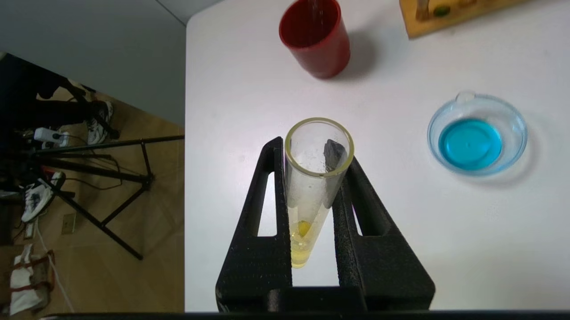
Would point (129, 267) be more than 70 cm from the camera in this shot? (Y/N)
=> Y
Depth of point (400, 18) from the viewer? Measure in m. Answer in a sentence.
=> Measured from the camera, point (400, 18) is 0.412 m away.
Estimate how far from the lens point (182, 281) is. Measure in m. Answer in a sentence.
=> Point (182, 281) sits 1.390 m from the camera.
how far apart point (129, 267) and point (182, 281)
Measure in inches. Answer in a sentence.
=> The estimated distance from point (182, 281) to point (129, 267) is 15.2 in.
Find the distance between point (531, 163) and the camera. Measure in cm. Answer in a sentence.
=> Seen from the camera, point (531, 163) lies at a depth of 30.7 cm.
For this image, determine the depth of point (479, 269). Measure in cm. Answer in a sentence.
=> Point (479, 269) is at a depth of 30.3 cm.
